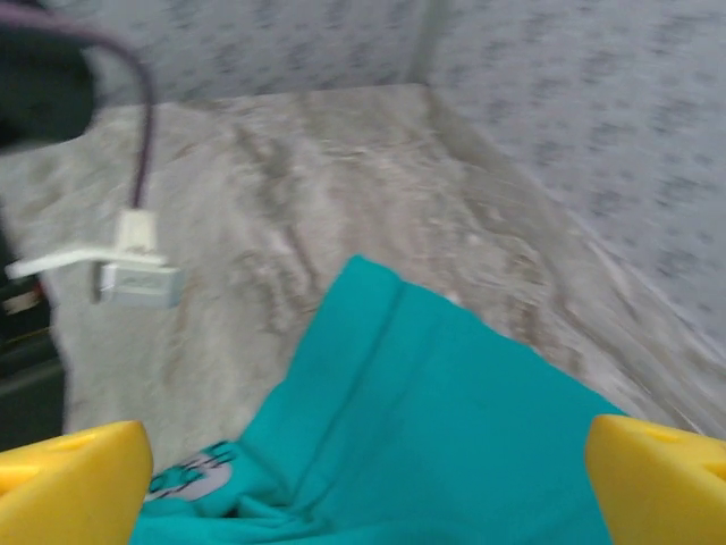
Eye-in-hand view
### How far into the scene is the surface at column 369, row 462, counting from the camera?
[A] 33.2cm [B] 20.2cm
A

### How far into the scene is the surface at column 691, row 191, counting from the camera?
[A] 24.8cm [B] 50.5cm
B

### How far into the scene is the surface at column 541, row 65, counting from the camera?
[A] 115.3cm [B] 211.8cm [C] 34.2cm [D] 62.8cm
D

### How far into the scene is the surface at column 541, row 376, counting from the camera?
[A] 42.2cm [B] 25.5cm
A

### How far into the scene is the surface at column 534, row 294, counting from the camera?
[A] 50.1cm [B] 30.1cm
A

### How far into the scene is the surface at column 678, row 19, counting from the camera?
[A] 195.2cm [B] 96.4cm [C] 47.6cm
C

